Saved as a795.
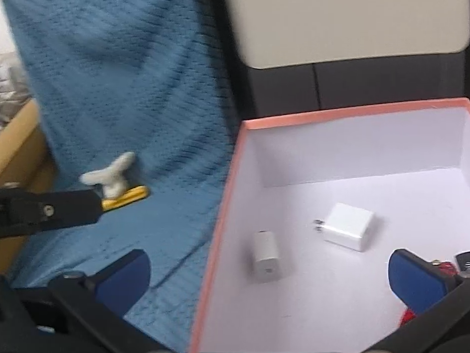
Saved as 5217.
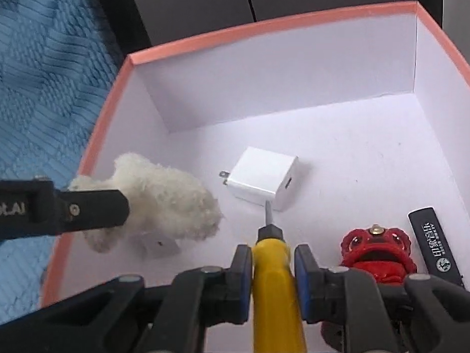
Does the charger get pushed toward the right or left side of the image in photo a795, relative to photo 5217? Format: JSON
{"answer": "right"}
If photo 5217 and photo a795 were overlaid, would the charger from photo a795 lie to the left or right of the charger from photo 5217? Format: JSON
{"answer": "right"}
